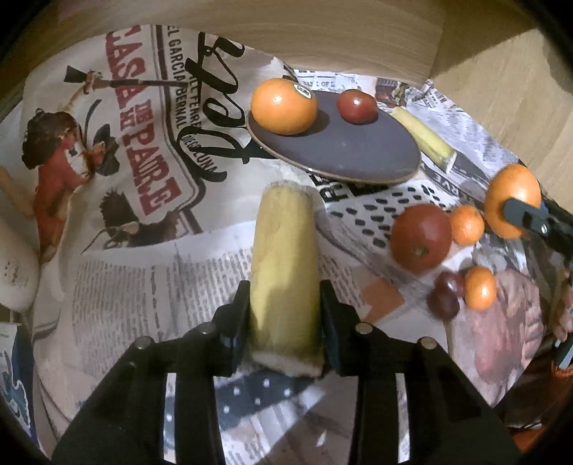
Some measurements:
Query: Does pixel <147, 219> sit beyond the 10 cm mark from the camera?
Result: Yes.
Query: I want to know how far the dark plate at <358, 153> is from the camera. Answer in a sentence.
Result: The image puts the dark plate at <358, 153> at a depth of 21.1 cm.
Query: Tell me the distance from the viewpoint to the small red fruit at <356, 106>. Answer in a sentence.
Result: Seen from the camera, the small red fruit at <356, 106> lies at a depth of 22.0 cm.
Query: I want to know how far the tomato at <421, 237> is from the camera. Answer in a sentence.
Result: The range from the camera to the tomato at <421, 237> is 11.9 cm.
